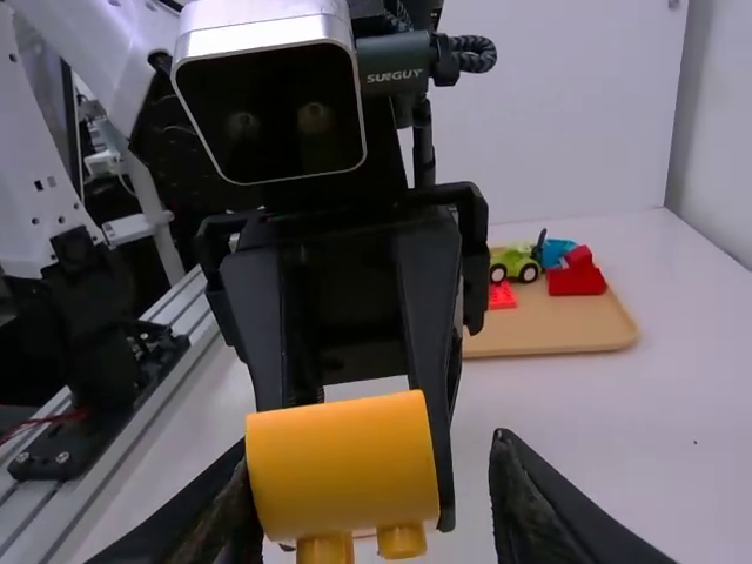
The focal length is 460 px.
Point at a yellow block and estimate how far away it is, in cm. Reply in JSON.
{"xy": [341, 467], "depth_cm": 8.1}
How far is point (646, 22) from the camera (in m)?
0.674
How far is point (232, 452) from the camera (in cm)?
8.1
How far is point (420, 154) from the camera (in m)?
0.185
